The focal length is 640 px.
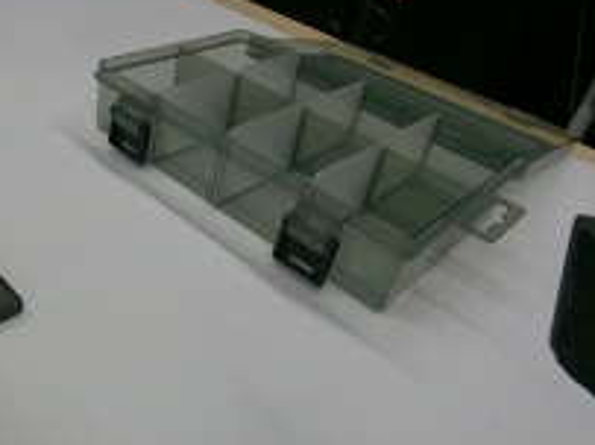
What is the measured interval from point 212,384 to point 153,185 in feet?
0.424

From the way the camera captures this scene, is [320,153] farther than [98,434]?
Yes

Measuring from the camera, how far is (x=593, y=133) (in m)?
1.668

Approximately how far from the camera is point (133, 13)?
52.7cm

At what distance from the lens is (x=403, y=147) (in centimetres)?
34.2

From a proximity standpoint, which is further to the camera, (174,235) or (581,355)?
(174,235)

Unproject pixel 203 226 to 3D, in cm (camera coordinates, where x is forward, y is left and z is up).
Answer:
(30.4, 4.6, -0.2)

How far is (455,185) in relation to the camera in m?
0.383

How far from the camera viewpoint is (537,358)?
288 millimetres

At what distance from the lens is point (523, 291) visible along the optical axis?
0.325 metres

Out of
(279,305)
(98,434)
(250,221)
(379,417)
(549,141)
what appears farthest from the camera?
(549,141)

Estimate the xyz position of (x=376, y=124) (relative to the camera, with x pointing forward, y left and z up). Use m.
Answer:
(0.398, -0.046, 0.060)

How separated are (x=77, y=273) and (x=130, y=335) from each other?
0.040 m

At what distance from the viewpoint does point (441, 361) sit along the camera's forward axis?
270mm

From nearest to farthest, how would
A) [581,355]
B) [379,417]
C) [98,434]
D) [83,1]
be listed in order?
[581,355] < [98,434] < [379,417] < [83,1]

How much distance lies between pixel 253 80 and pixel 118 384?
197mm

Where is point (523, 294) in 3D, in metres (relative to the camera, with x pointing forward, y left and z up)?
(0.323, -0.104, -0.033)

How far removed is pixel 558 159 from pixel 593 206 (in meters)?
0.052

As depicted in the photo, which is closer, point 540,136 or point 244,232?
point 244,232

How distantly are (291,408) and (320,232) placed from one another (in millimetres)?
76

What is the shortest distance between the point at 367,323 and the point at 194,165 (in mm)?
113

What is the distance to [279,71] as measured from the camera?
1.303ft

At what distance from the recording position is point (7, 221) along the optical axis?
27.2 centimetres
